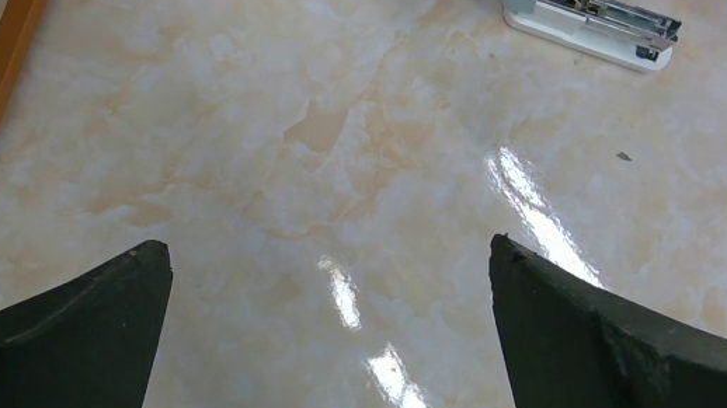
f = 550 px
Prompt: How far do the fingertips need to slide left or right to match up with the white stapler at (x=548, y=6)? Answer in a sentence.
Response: The lateral move that lines the hand up with the white stapler at (x=548, y=6) is 129 mm to the right.

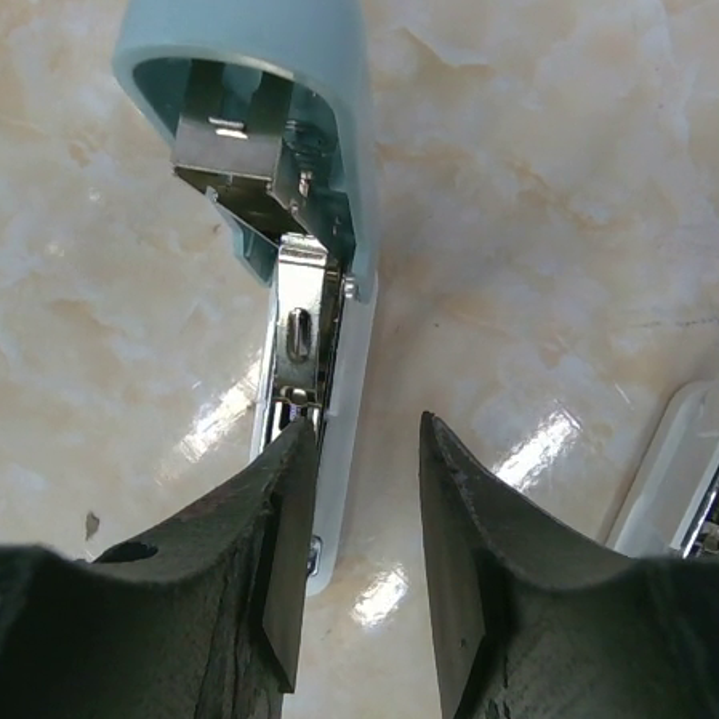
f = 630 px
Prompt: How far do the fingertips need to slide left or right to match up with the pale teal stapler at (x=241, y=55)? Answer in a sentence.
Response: The lateral move that lines the hand up with the pale teal stapler at (x=241, y=55) is 11 mm to the left.

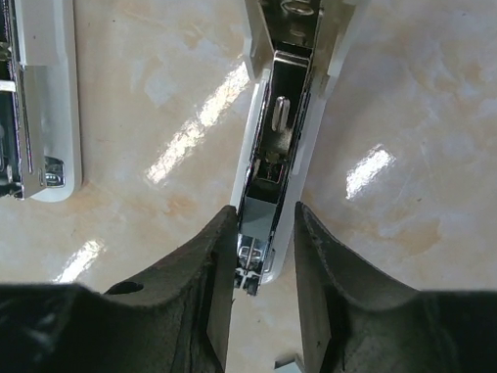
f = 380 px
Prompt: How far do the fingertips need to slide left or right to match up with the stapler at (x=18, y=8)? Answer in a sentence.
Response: The lateral move that lines the hand up with the stapler at (x=18, y=8) is 89 mm to the left.

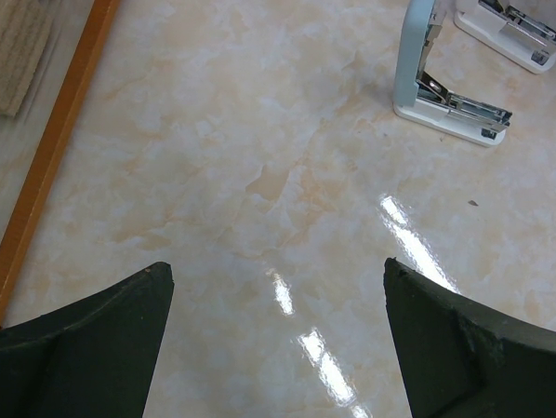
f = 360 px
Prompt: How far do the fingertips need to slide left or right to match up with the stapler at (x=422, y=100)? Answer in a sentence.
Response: The lateral move that lines the hand up with the stapler at (x=422, y=100) is 127 mm to the right.

